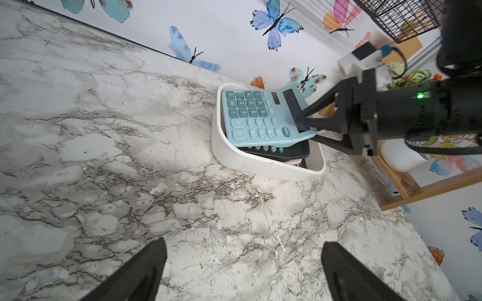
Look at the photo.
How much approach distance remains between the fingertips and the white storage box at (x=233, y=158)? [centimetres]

17.5 centimetres

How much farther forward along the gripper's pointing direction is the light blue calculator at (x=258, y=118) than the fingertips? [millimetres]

207 millimetres

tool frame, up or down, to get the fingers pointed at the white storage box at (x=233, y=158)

down

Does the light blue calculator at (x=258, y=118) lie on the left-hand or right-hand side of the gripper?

right

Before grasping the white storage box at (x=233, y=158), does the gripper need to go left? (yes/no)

yes

